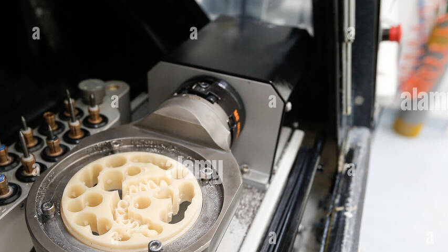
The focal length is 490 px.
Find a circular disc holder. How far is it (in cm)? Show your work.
Position in the image: (110, 243)
Edges: (32, 237), (241, 184)
Apparent size = sqrt((241 - 32)^2 + (237 - 184)^2) = 216 px
Actual size ≈ 13.7 cm
Distance from the camera = focal length * actual size / apparent size = 490 * 13.7 / 216 = 31.1 cm
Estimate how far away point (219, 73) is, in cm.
41.1
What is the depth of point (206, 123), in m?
0.357
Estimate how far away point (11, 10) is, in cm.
41.7
